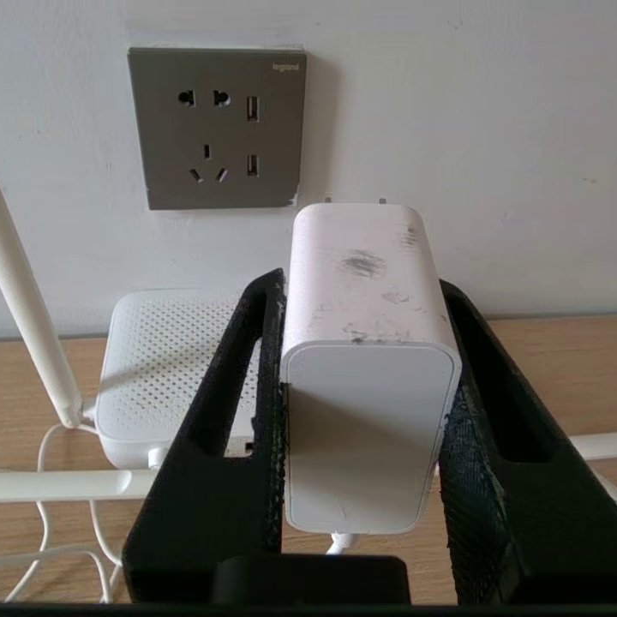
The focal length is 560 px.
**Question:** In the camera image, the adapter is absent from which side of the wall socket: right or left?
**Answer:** left

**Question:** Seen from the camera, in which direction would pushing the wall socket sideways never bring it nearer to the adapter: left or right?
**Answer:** left

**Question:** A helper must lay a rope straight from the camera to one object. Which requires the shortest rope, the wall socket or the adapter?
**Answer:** the adapter

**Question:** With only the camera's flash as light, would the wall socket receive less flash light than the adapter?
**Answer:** yes

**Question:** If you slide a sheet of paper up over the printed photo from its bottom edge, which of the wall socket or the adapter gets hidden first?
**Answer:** the adapter

